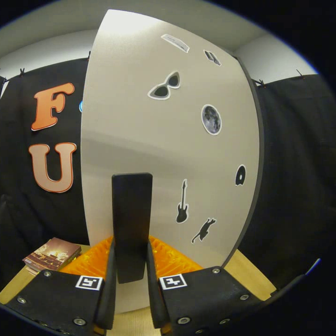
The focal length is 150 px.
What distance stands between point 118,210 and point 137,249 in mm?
52

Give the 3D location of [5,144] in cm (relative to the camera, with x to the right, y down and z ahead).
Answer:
(-94.8, -18.8, 51.0)

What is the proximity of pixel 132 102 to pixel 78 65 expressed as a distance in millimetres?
924

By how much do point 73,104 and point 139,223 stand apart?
2.569 ft

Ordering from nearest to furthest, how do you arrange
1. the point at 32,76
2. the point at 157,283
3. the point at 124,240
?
the point at 157,283 < the point at 124,240 < the point at 32,76

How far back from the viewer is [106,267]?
0.261 ft

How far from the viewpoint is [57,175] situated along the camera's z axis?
1.977ft

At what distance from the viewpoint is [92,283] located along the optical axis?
5.3cm

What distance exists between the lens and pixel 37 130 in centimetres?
56.7

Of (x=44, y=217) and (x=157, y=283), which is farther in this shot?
(x=44, y=217)

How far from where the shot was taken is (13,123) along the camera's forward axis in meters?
0.520

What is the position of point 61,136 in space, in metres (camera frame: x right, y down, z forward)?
(-0.510, -0.188, 0.599)

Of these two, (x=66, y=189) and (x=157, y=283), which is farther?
(x=66, y=189)

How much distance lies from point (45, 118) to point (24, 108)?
0.221m

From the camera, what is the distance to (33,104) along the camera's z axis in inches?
21.60

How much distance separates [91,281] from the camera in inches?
2.14

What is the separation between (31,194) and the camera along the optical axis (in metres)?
0.570
